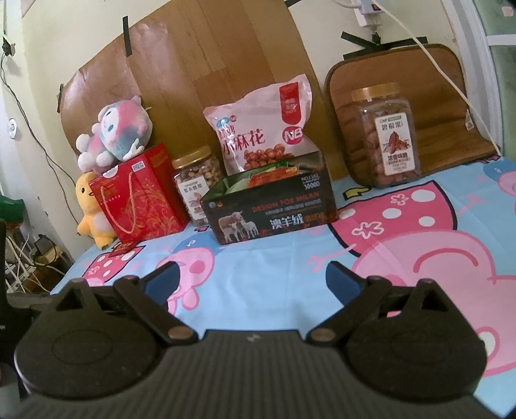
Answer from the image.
**Question:** Set the gripper width for the black box: how wide is it?
A: 1406 millimeters
B: 730 millimeters
C: 197 millimeters
D: 379 millimeters
**Answer:** C: 197 millimeters

**Question:** hey which is further back, the nut jar near (x=386, y=114) or the snack bag near (x=258, y=130)
A: the nut jar
B: the snack bag
**Answer:** B: the snack bag

**Question:** Tell me the distance from the viewpoint to the black box.
A: 225 millimeters
B: 338 millimeters
**Answer:** B: 338 millimeters

